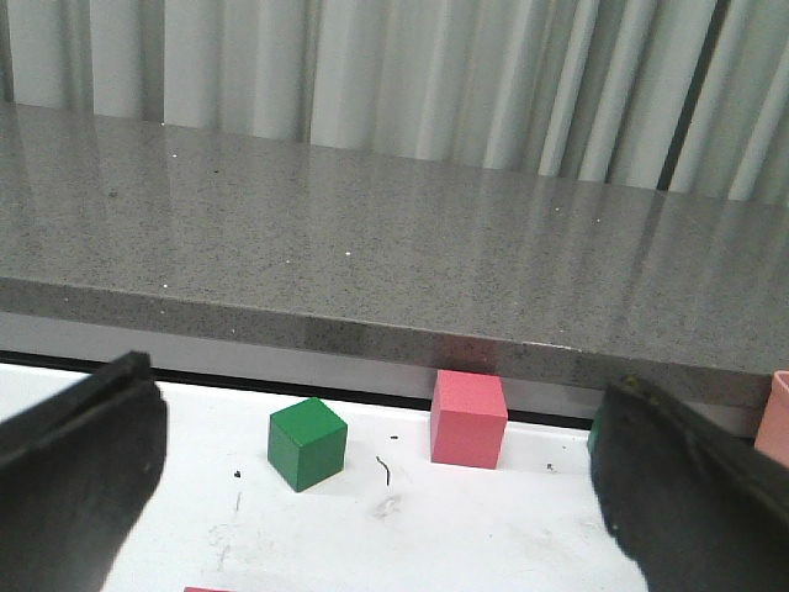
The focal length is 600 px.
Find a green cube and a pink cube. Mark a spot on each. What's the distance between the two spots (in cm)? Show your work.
Green cube: at (308, 434), depth ≈ 48.9 cm
Pink cube: at (470, 407), depth ≈ 52.7 cm
Difference across the image ≈ 13.6 cm
Depth difference = 52.7 - 48.9 = 3.8 cm
Straight-line distance = √(difference across the image² + depth difference²) = √(13.6² + 3.8²) = 14.1 cm
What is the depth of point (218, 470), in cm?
50.9
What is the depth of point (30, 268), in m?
0.587
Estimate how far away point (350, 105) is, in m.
1.096
